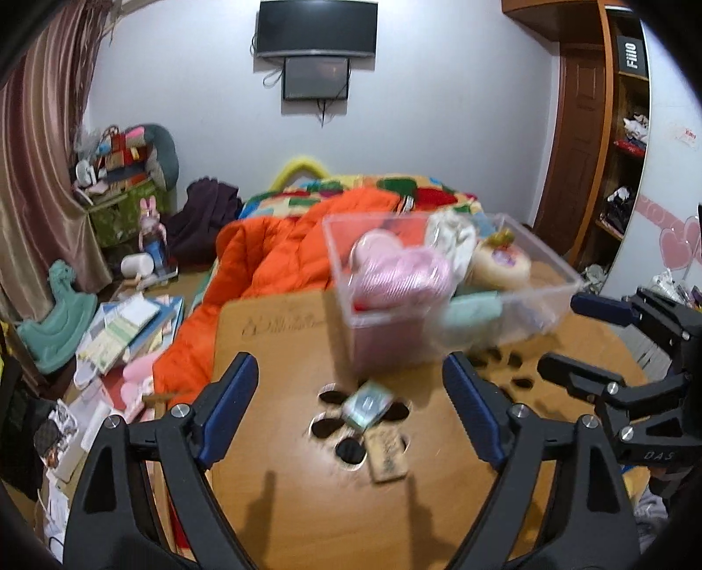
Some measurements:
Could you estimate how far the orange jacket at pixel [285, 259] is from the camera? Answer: ~38.3 cm
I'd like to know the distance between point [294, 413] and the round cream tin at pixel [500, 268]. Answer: ~23.2 cm
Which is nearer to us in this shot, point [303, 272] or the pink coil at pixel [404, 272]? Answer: the pink coil at pixel [404, 272]
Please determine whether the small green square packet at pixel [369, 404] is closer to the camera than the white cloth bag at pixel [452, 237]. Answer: yes
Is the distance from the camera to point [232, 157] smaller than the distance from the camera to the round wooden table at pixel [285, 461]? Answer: no
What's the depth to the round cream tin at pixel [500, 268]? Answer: ~24.1 cm
